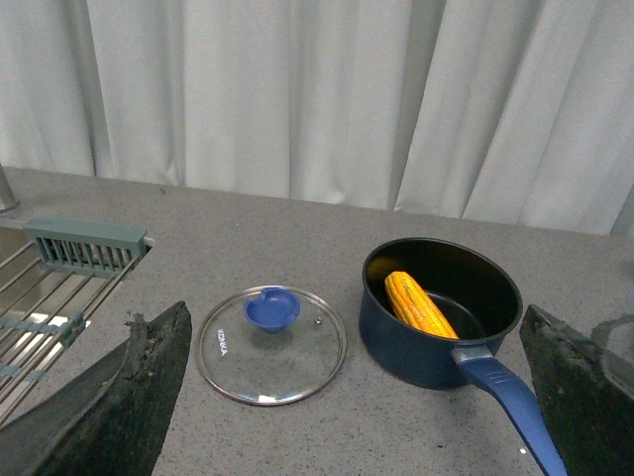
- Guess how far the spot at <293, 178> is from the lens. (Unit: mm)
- 735mm.
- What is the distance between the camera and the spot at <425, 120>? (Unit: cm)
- 61.5cm.
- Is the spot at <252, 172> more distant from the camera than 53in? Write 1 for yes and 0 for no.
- 0
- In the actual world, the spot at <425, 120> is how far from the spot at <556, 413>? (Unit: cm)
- 58.9cm.
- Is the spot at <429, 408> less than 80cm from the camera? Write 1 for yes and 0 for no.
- 1
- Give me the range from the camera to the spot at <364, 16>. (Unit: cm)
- 55.8cm.
